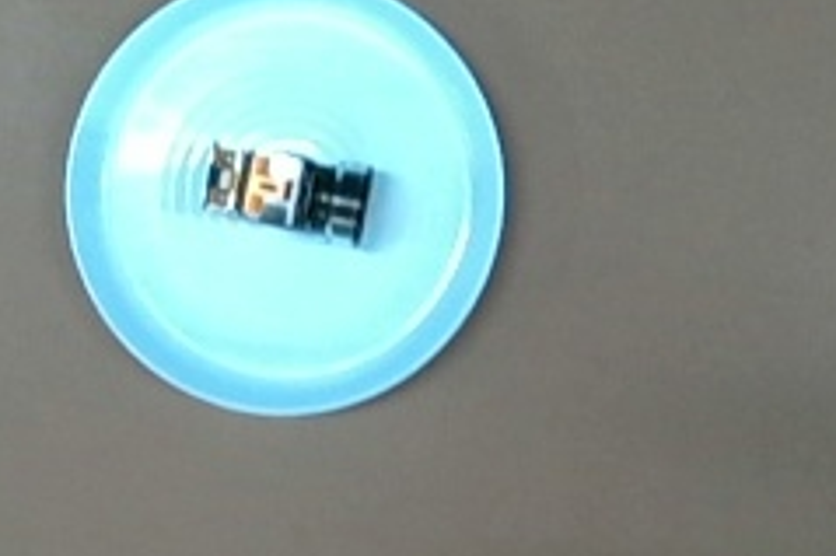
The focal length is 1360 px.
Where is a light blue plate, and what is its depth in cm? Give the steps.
Position in the image: (302, 61)
Edge pixels: (68, 194), (505, 194)
Apparent size = 505 - 68 = 437 px
Physical size: about 18.5 cm
Depth = focal length * physical size / apparent size = 1360 * 18.5 / 437 = 57.6 cm
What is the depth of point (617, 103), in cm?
57.0
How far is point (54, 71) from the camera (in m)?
0.592
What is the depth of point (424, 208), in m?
0.575
